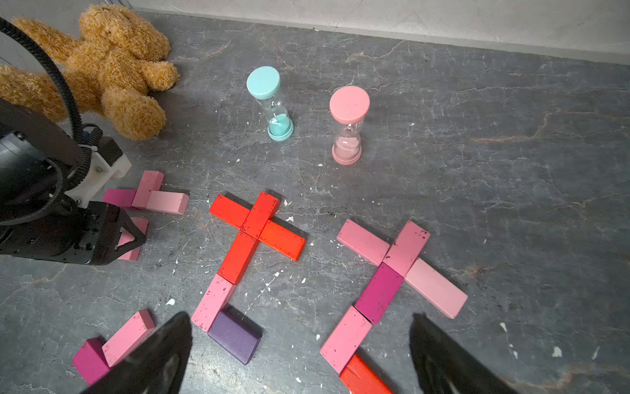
lens-to-pixel [169, 205] distance:
34 centimetres
distance pixel [169, 205] to pixel [61, 291]:
21 centimetres
depth reading for pixel [354, 37]:
41 centimetres
pixel [236, 222] vs pixel [103, 36] nearer camera:
pixel [236, 222]
lens-to-pixel [61, 291] distance:
34 centimetres
3D distance between pixel [236, 222] and pixel [68, 334]:
28 centimetres
farther object (pixel [68, 334] | pixel [185, 106]):
pixel [185, 106]
true distance pixel [103, 36] to pixel [185, 106]:
19 centimetres
